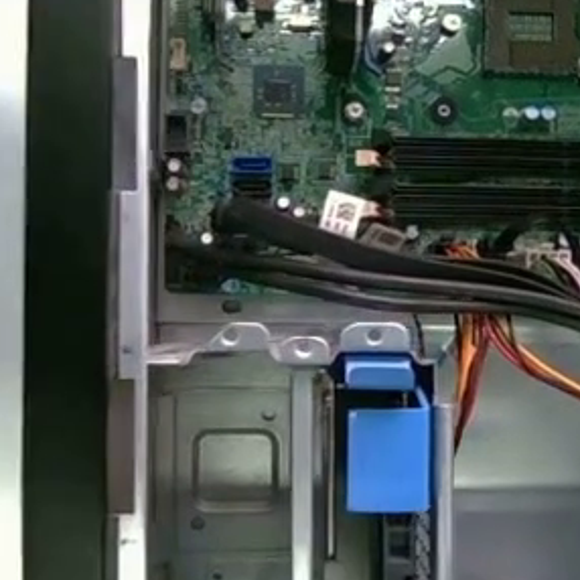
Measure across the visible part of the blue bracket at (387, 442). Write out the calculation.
Actual span ≈ 4.0 cm
Edges: (387, 355), (387, 514)
Span in the image = 514 - 355 = 159 px
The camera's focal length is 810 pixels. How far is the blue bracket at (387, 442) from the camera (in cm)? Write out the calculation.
Distance = focal length * actual span / span in the image = 810 * 4.0 / 159 = 20.4 cm
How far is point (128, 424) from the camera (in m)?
0.189
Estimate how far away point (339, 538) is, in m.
0.207
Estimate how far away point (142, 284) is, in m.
0.191
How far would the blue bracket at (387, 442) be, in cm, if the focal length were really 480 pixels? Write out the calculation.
Distance = focal length * actual span / span in the image = 480 * 4.0 / 159 = 12.1 cm
